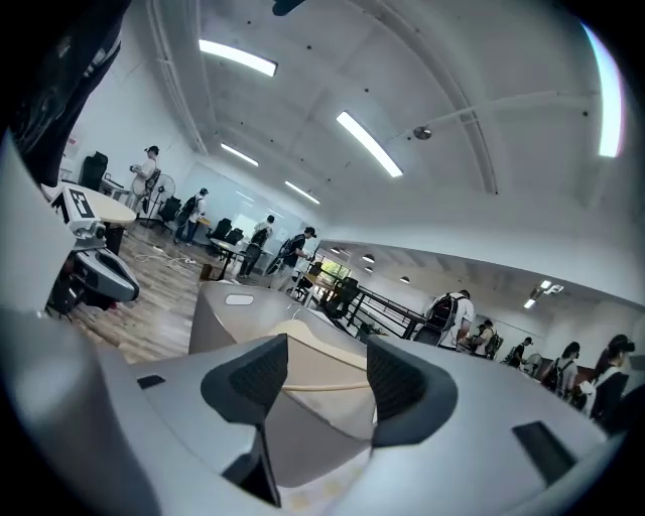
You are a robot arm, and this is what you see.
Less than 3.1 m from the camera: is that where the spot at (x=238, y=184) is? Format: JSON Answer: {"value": false}
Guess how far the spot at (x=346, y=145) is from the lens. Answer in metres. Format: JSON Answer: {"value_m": 3.29}
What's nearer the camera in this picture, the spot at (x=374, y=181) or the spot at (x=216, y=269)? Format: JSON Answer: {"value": "spot at (x=216, y=269)"}
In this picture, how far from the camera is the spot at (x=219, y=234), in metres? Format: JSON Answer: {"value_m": 4.68}
